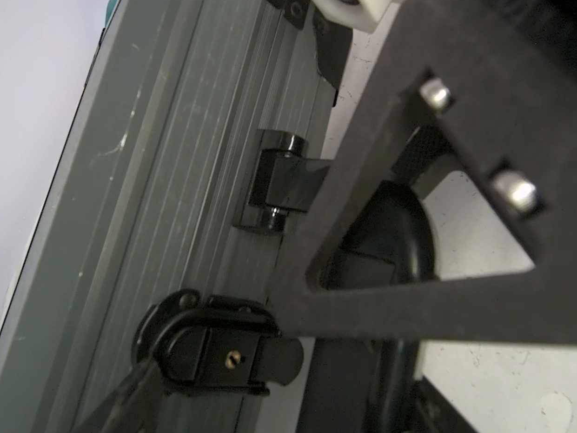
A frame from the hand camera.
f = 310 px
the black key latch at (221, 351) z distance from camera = 11 cm.
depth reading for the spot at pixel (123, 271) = 10 cm.
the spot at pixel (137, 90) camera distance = 10 cm.
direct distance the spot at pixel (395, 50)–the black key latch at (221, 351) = 10 cm.
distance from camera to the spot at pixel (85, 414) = 10 cm.
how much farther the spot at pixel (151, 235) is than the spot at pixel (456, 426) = 3 cm.
